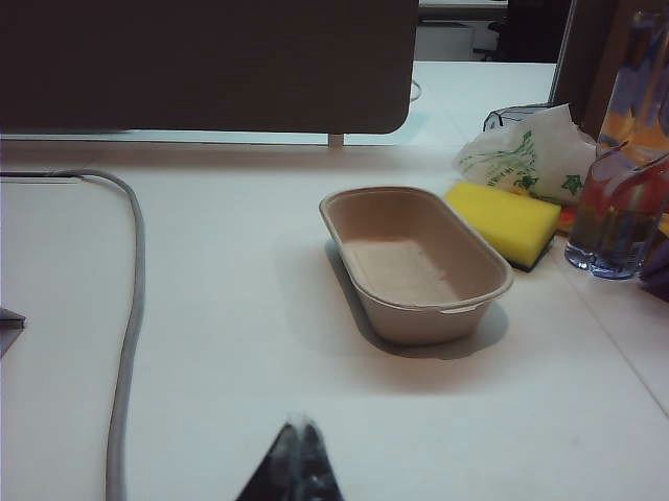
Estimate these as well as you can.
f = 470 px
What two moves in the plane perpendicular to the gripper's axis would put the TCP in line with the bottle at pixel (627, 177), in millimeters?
In the tool frame, pointing the fingers straight at the bottle at pixel (627, 177) calls for a shift of 232 mm right and 69 mm down.
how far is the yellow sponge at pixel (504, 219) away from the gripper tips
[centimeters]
approx 37.0 cm
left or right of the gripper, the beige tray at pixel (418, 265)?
Right, that's it.
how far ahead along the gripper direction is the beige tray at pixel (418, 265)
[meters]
0.289 m more.
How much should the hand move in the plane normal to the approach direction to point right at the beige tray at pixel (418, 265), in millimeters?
Move the gripper 72 mm right and 150 mm down.
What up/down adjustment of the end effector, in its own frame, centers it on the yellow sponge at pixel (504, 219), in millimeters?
Move 118 mm down.
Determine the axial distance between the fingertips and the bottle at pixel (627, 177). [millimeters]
Estimated 297 mm.
